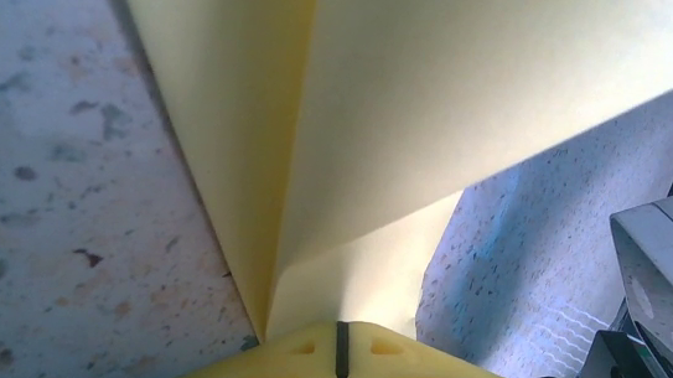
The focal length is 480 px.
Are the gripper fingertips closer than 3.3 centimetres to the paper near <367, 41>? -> No
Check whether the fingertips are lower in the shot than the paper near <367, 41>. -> Yes
